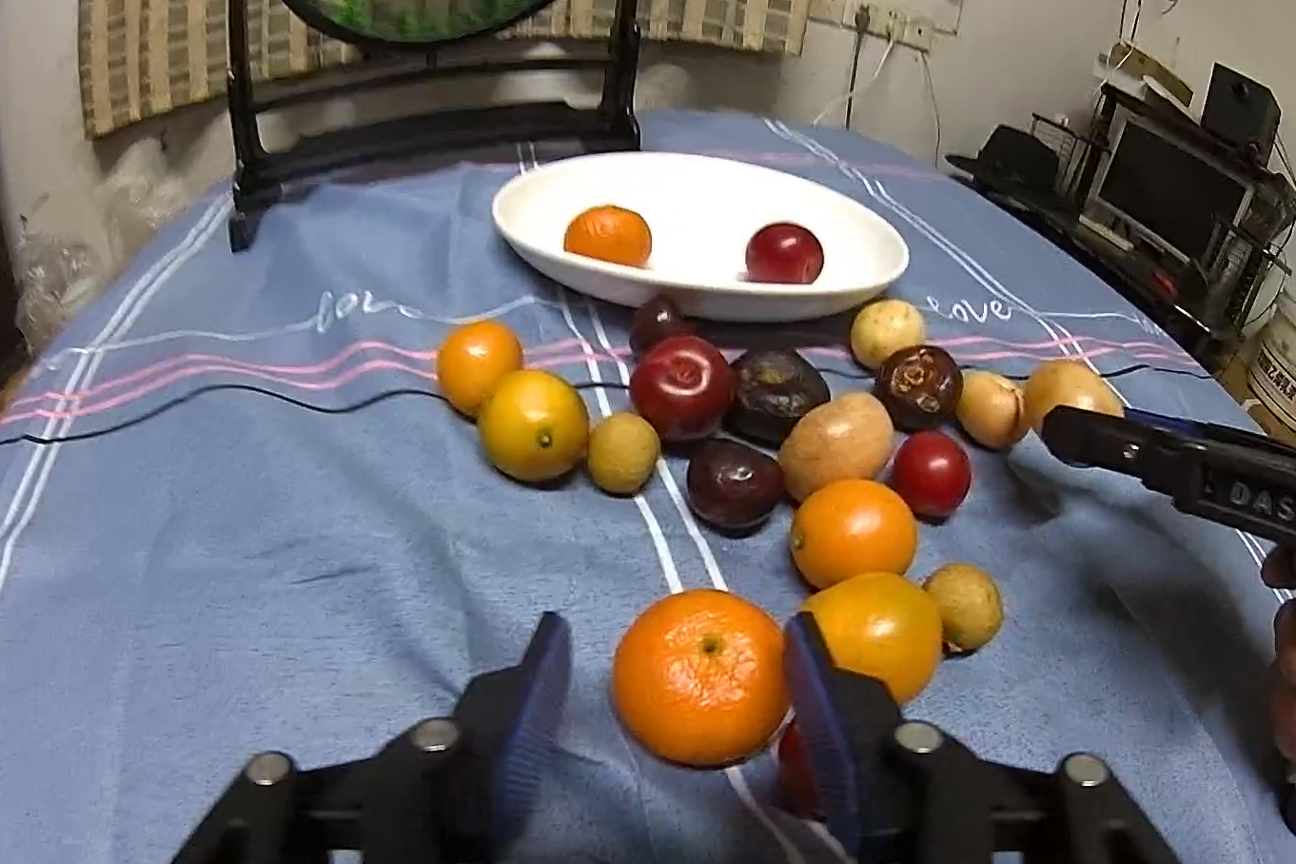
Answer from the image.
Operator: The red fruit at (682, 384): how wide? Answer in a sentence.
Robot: Side to side, the width of the red fruit at (682, 384) is about 3.7 cm.
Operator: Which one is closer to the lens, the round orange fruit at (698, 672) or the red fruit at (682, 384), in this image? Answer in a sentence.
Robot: Of the round orange fruit at (698, 672) and the red fruit at (682, 384), the shallower in depth is the round orange fruit.
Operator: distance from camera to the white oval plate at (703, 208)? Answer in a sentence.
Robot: The camera depth at the white oval plate at (703, 208) is 39.9 cm.
